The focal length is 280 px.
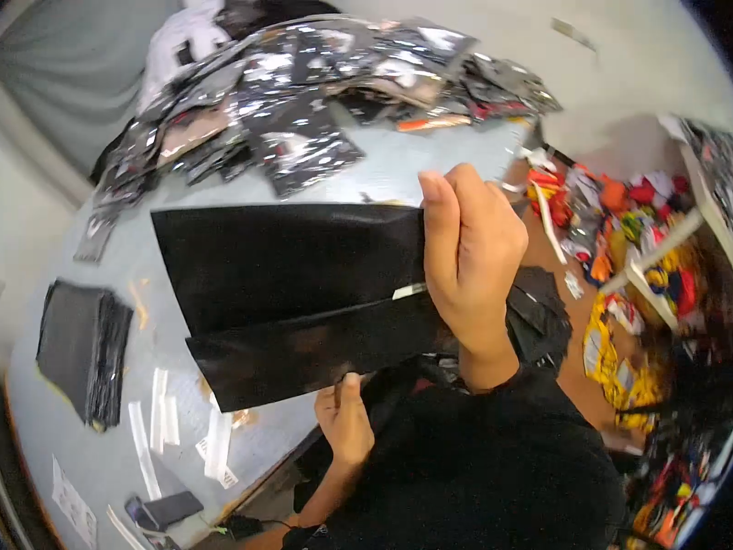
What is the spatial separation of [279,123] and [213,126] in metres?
0.154

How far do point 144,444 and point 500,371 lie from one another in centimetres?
63.7

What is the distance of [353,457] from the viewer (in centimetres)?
25.3

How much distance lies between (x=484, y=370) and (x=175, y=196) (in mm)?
759

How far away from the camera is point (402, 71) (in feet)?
1.683

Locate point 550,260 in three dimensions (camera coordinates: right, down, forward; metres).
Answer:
(0.878, -0.070, 1.132)

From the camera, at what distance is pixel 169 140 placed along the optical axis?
1.647 ft

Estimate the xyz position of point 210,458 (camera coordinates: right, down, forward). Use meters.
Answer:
(-0.255, 0.313, 0.346)

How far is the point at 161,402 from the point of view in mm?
390

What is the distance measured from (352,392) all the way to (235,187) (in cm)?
51.8

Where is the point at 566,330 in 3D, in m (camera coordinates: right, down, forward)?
(0.786, 0.212, 0.882)

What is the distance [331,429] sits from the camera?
0.834 ft

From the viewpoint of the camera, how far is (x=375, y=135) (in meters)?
0.591

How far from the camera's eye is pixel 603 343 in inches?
36.22

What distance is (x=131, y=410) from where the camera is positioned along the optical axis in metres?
0.381

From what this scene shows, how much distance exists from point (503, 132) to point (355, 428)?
2.257ft

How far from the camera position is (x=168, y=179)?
57.6cm
